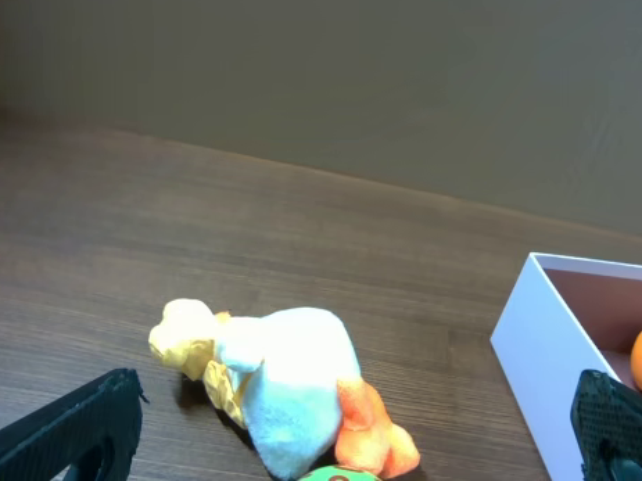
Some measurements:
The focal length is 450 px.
1. Give the two-axis move, ignoring depth, that centers the gripper on the duck.
A) 4.0cm right, 10.6cm up
B) 4.0cm right, 10.6cm down
C) 4.0cm left, 10.6cm down
D) 4.0cm left, 10.6cm up
C
2. Distance, please: fingertips to the container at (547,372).
A) 39.4cm
B) 24.4cm
C) 63.5cm
D) 15.1cm
B
3. From the tips of the fingers, how far forward along the approach axis is the duck?
A) 10.4cm
B) 5.7cm
A
